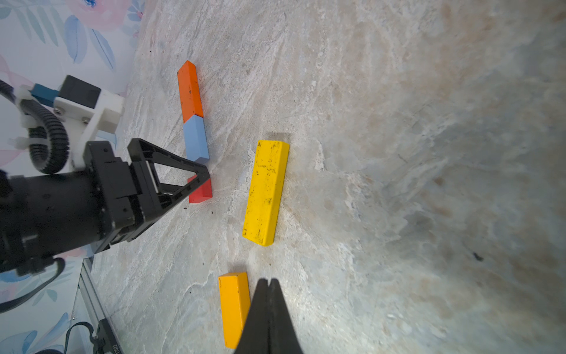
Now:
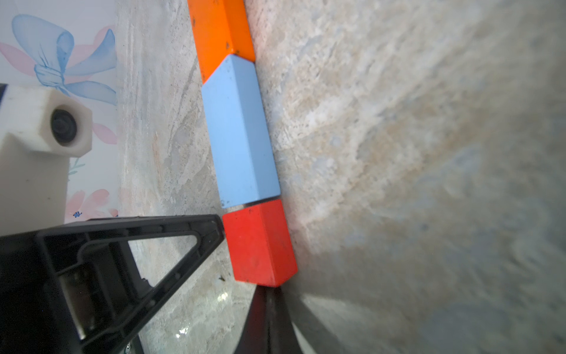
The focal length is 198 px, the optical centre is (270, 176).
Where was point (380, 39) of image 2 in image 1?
[230, 114]
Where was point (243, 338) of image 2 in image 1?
on the gripper
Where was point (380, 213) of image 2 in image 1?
[231, 155]
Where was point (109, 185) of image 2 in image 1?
hidden
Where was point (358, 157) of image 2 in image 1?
[227, 142]
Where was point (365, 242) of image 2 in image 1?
[228, 164]
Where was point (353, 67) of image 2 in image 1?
[226, 120]
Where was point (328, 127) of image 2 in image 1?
[221, 135]
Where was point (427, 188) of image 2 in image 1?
[238, 146]
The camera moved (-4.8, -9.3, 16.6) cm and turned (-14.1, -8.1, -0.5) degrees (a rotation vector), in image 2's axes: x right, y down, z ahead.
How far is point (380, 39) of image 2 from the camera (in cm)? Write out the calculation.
In image 1: (230, 114)
Lens distortion: small, but non-square pixels can throw off triangulation
Depth ~ 5.9 cm
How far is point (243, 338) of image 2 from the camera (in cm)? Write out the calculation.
In image 1: it moves with the camera, so can't triangulate
Depth ~ 6.2 cm
